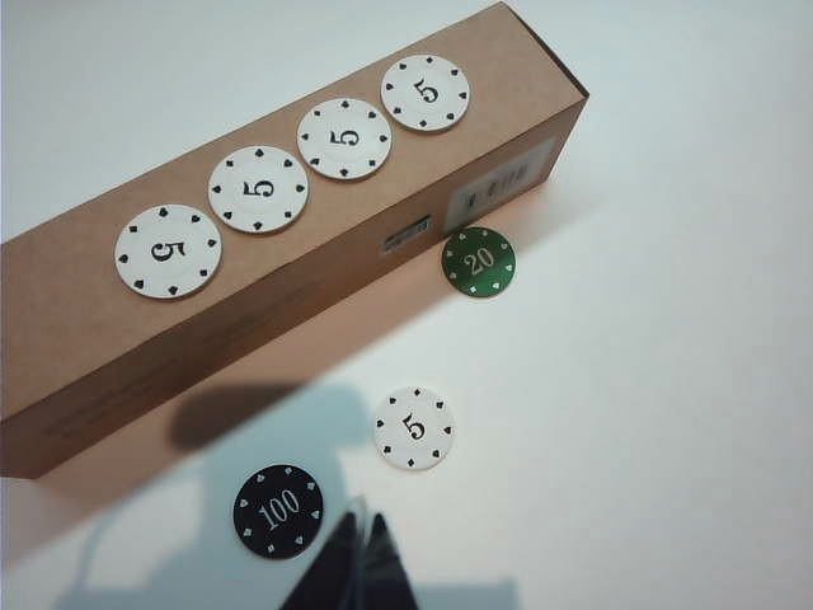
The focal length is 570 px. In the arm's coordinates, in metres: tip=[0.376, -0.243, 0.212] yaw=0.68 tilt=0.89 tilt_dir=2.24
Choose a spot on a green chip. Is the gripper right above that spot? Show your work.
Green chip: at (480, 262)
Spot straight below the gripper: (386, 540)
Offset right in the picture ≈ 0.044 m
Offset up in the picture ≈ 0.135 m
Picture right, in the arm's axes = (cos(yaw), sin(yaw)) = (cos(0.68), sin(0.68)) = (0.778, 0.629)
Picture up, in the arm's axes = (-sin(yaw), cos(yaw)) = (-0.629, 0.778)
Move = offset right × picture right + offset up × picture up = 0.044 × (0.778, 0.629) + 0.135 × (-0.629, 0.778) = (-0.051, 0.133) m
New position = tip + move = (0.376, -0.243) + (-0.051, 0.133) = (0.325, -0.110) m
Length of the move = √((-0.051)² + 0.133²) = 0.142 m
Lined up (within 0.02 m)? 0.142 ≥ 0.02, so no
